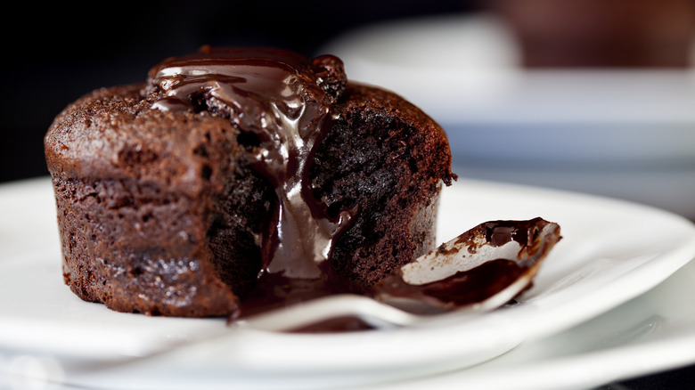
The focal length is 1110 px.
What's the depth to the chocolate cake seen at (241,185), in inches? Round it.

approx. 8 in

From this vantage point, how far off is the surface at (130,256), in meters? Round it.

approx. 0.20 m

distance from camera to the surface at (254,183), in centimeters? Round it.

approx. 20 cm

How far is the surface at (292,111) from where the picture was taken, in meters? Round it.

approx. 0.20 m

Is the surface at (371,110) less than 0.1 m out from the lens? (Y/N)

N

